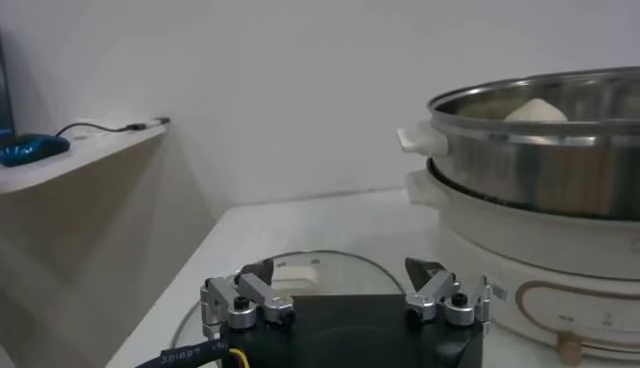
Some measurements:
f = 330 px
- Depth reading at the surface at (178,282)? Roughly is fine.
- 509 mm
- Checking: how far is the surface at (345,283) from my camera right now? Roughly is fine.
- 441 mm
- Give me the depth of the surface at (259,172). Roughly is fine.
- 727 mm
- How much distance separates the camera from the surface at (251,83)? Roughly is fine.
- 659 mm
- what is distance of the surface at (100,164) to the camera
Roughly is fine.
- 749 mm
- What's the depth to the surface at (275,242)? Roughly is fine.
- 577 mm
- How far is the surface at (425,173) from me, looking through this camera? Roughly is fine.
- 395 mm
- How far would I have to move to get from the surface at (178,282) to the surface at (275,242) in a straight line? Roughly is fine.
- 165 mm
